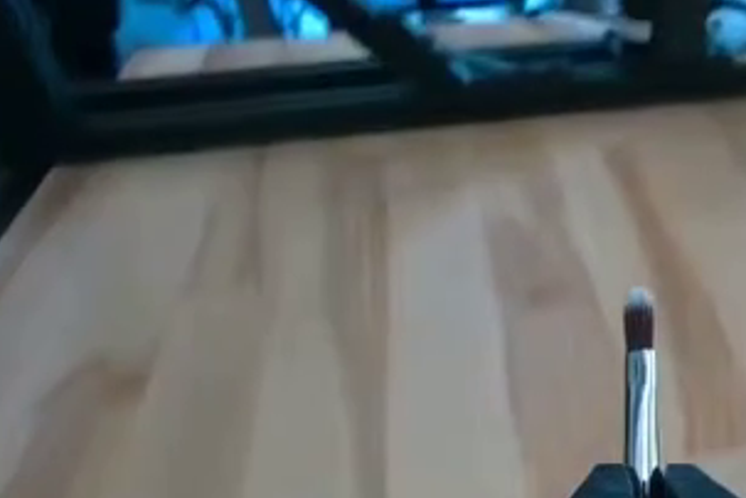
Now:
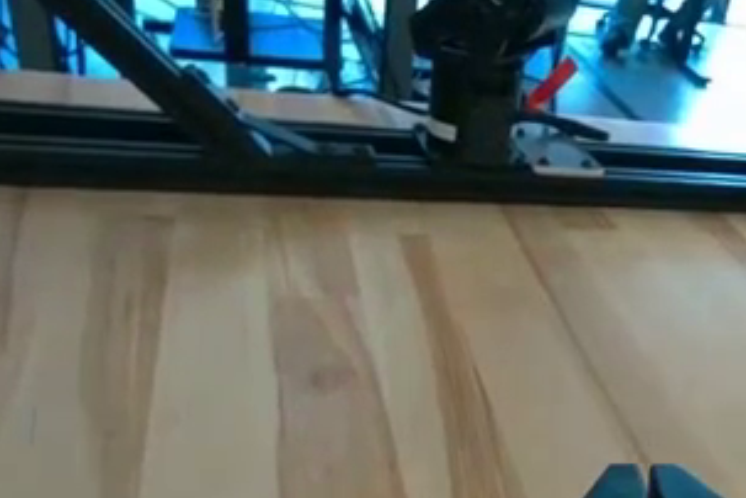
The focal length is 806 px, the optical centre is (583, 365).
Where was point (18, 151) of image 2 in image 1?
[252, 113]
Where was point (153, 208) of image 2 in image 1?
[371, 150]
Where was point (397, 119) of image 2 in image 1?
[587, 31]
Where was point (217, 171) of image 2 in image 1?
[424, 106]
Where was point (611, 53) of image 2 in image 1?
out of view
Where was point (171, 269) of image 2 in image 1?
[392, 205]
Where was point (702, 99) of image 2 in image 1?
out of view
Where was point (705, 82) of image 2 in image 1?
out of view
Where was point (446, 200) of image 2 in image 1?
[646, 105]
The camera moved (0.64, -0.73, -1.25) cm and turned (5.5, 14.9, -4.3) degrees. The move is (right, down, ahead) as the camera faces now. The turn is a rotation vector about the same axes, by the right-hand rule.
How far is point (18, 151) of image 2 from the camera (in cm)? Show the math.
Match in image 1: (252, 113)
Lens distortion: too large to triangulate
Depth: about 40.4 cm
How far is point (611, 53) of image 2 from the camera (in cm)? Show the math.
Match in image 1: out of view, so can't triangulate
Depth: about 405.6 cm
